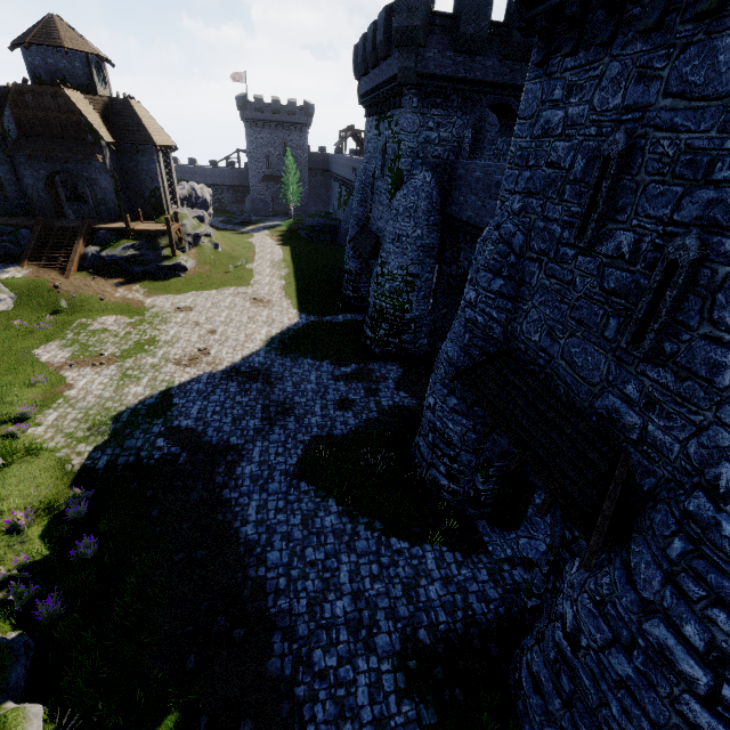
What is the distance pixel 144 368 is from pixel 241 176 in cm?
5688

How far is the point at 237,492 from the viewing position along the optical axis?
43.4 feet

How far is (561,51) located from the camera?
784cm

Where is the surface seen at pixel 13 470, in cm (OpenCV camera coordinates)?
(-1187, 356, 1231)

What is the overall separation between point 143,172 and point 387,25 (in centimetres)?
2535

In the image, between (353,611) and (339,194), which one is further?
(339,194)

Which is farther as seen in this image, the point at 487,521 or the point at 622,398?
the point at 487,521

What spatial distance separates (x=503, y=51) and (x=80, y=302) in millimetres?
28757

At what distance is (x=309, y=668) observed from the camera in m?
8.90

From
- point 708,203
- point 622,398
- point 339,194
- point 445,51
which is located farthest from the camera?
point 339,194

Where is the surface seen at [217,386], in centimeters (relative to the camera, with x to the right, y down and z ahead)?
(-740, 106, 1830)

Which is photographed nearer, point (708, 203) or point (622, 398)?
point (708, 203)

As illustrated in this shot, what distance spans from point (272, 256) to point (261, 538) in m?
34.6

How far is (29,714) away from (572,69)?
1700 centimetres

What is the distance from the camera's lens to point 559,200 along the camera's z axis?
8344 mm

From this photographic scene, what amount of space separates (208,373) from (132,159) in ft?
82.1

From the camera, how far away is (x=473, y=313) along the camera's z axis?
439 inches

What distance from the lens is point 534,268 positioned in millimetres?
9281

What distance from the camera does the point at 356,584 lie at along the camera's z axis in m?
10.7

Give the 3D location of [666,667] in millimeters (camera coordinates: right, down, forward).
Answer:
(4504, 4521, 5449)

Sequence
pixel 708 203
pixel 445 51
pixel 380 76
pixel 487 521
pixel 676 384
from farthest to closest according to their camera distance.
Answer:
1. pixel 380 76
2. pixel 445 51
3. pixel 487 521
4. pixel 676 384
5. pixel 708 203

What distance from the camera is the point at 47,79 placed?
92.6ft

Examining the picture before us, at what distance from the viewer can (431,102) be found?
17.9 meters
